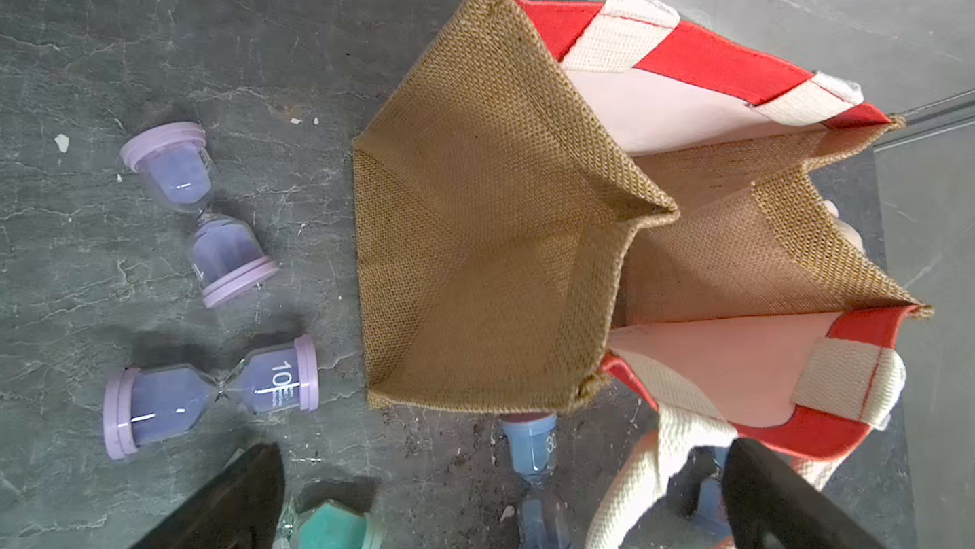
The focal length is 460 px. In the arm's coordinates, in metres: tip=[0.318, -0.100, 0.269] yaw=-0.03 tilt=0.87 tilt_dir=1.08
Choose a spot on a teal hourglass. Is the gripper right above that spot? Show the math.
Teal hourglass: at (333, 547)
Going straight down, the gripper lands at: (329, 392)
Offset right in the picture: about 0.006 m
Offset up in the picture: about -0.079 m
Picture right, in the arm's axes = (cos(yaw), sin(yaw)) = (cos(-0.03), sin(-0.03)) = (1.000, -0.030)
Picture up, in the arm's axes = (-sin(yaw), cos(yaw)) = (0.030, 1.000)
Move = offset right * picture right + offset up * picture up = 0.006 * (1.000, -0.030) + (-0.079) * (0.030, 1.000) = (0.004, -0.079) m
New position = tip + move = (0.318, -0.100) + (0.004, -0.079) = (0.322, -0.179) m
Distance to move = sqrt(0.004^2 + (-0.079)^2) = 0.079 m
Lined up (within 0.02 m)? 0.079 >= 0.02, so no
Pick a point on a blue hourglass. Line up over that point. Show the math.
Blue hourglass: at (544, 537)
Going straight down, the gripper lands at: (329, 392)
Offset right in the picture: about 0.153 m
Offset up in the picture: about -0.095 m
Picture right, in the arm's axes = (cos(yaw), sin(yaw)) = (cos(-0.03), sin(-0.03)) = (1.000, -0.030)
Picture up, in the arm's axes = (-sin(yaw), cos(yaw)) = (0.030, 1.000)
Move = offset right * picture right + offset up * picture up = 0.153 * (1.000, -0.030) + (-0.095) * (0.030, 1.000) = (0.150, -0.100) m
New position = tip + move = (0.318, -0.100) + (0.150, -0.100) = (0.468, -0.200) m
Distance to move = sqrt(0.150^2 + (-0.100)^2) = 0.180 m
Lined up before moving (within 0.02 m)? 0.180 >= 0.02, so no
